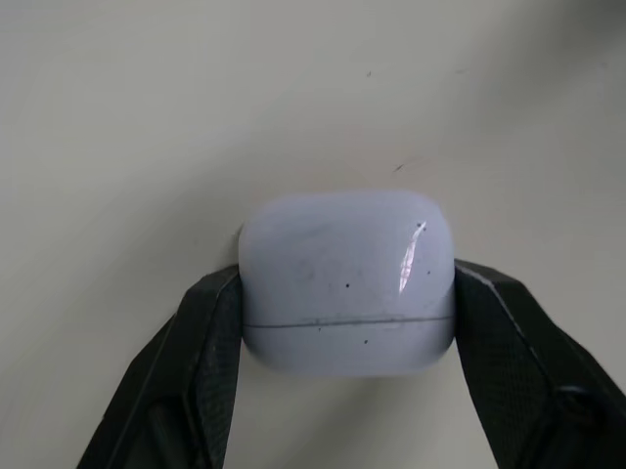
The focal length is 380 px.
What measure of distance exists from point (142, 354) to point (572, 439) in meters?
0.071

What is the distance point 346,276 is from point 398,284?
1.1cm

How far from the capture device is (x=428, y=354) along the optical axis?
82mm

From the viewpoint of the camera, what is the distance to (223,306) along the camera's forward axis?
7.6 cm

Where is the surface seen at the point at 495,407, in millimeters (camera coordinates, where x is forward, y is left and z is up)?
(71, -34, -32)

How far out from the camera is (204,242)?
102 mm

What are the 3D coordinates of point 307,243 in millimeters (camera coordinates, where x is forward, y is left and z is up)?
(82, 1, -1)

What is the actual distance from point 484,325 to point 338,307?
2.9 cm

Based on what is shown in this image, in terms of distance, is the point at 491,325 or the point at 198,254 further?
the point at 198,254

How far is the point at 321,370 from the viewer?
0.267ft

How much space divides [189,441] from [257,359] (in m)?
0.028

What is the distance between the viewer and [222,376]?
0.235 ft

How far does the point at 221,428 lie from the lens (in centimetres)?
7.0

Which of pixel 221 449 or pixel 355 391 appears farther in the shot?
pixel 355 391

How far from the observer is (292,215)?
8.6cm

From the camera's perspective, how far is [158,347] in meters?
0.066

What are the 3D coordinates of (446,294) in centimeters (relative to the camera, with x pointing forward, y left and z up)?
(8.4, -2.9, -1.3)

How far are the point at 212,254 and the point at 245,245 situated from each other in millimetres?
18

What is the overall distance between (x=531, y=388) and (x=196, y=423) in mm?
55

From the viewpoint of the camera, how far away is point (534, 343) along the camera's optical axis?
0.063 m

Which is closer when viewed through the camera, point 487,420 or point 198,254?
point 487,420
